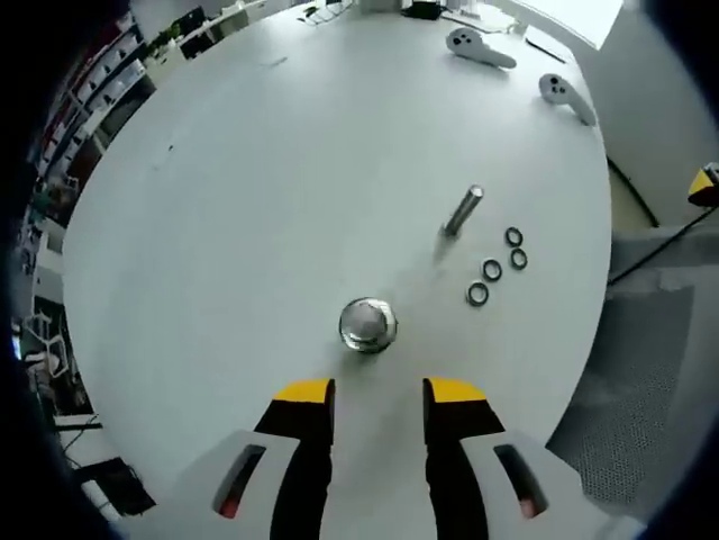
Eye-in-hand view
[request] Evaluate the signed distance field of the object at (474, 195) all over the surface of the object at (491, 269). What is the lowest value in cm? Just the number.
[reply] 3
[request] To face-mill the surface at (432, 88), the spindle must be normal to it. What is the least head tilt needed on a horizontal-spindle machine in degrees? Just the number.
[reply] 90
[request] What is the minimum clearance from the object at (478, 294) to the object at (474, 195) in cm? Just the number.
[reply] 4
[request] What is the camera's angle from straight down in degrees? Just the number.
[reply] 16
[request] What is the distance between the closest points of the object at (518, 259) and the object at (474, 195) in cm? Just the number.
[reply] 5
